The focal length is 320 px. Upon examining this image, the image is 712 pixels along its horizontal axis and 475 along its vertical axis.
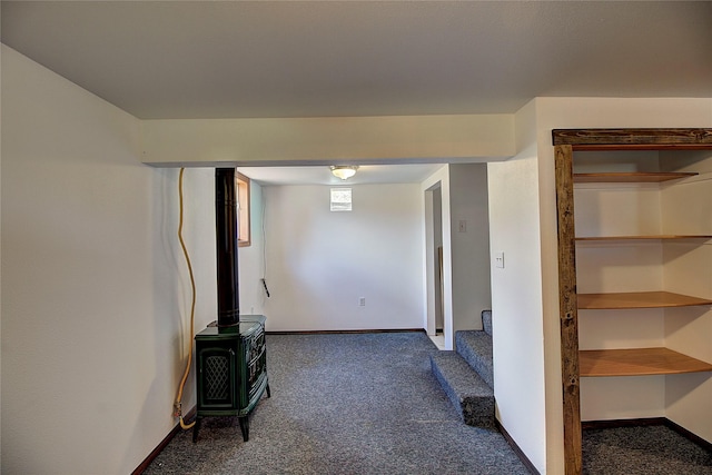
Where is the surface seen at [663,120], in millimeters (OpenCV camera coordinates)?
(1796, -682, 1884)

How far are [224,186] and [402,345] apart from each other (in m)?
3.05

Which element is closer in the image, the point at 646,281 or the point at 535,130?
the point at 535,130

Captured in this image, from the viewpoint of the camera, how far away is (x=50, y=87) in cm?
145

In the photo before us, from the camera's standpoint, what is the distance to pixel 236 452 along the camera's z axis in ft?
7.22

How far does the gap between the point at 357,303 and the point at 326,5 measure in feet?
14.1

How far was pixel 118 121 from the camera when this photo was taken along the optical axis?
1885 mm

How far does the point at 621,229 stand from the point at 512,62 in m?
1.60

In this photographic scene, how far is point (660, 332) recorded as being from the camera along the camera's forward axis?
2324mm

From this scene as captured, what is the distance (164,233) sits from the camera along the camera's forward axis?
2320 millimetres

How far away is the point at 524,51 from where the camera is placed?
1.36 m

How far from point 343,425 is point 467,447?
91cm

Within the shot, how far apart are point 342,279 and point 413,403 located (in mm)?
2423

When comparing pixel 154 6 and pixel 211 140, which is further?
pixel 211 140

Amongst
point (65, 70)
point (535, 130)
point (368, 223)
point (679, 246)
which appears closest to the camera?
point (65, 70)

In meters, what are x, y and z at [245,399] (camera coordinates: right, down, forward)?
(-0.80, 1.18, 2.35)

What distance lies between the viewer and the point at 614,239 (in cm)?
206

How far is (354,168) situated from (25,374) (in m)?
3.03

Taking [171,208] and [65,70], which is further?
[171,208]

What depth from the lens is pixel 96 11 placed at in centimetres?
106

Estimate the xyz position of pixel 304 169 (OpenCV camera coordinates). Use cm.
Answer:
(-62, -82, 388)

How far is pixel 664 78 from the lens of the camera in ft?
5.36

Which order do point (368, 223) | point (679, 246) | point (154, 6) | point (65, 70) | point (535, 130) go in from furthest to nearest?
point (368, 223) → point (679, 246) → point (535, 130) → point (65, 70) → point (154, 6)
